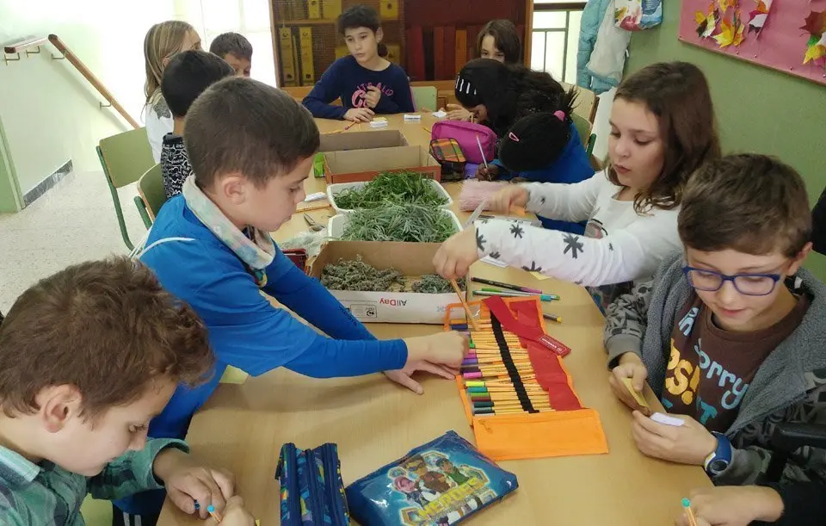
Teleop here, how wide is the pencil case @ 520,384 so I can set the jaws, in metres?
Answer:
0.20
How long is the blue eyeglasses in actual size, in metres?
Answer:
0.14
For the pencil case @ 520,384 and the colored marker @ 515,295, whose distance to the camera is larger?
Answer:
colored marker
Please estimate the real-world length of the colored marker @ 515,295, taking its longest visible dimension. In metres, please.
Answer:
0.16
